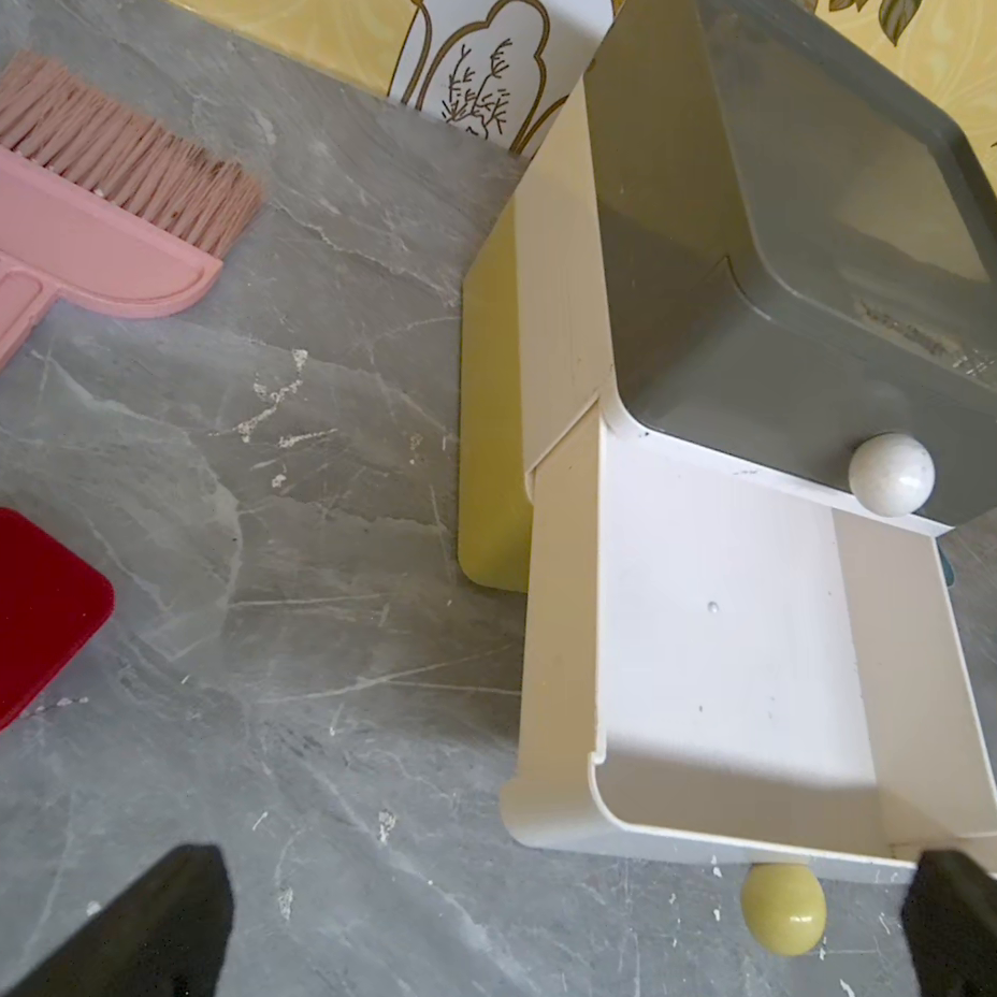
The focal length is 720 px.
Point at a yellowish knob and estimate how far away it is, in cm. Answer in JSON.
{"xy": [781, 892], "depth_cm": 24.5}
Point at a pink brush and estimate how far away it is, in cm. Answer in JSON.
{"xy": [101, 212], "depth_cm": 33.9}
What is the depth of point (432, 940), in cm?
28.5
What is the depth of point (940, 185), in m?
0.34
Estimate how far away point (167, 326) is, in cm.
34.3
